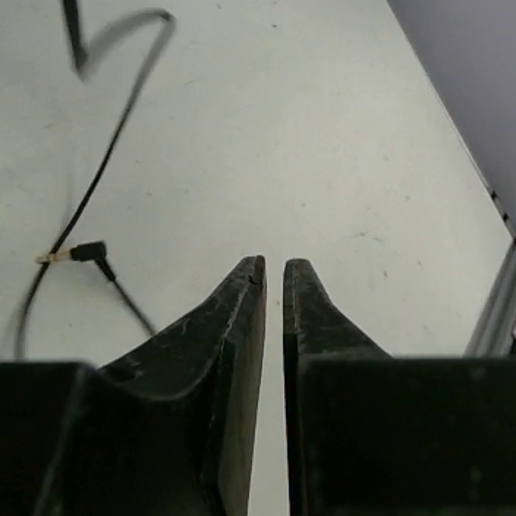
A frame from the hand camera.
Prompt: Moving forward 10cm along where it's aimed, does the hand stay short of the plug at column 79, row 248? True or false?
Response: false

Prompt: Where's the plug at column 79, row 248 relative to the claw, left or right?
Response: left

